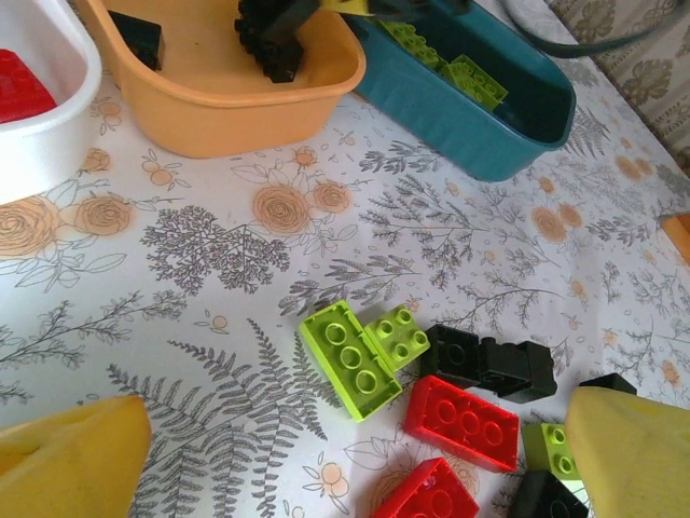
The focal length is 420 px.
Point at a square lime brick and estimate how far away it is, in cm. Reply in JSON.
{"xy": [401, 340], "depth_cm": 24.9}
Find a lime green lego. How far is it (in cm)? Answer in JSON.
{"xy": [544, 441], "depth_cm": 25.5}
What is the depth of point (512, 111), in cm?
45.6
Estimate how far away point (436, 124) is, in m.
0.355
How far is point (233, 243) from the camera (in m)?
0.260
